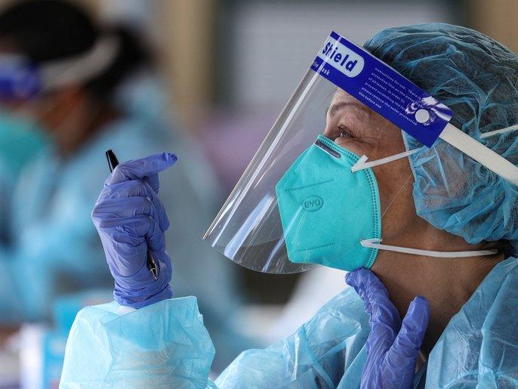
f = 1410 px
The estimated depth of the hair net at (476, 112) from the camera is 1.25 m.
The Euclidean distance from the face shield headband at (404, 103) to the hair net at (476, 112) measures 0.07 m.
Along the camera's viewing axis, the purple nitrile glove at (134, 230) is 1.24 m out.
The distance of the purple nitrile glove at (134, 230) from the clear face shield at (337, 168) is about 0.19 m.
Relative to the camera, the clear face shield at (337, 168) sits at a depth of 1.28 m.
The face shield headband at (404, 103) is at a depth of 1.23 m.
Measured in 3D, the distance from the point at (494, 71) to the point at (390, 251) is 0.19 m.
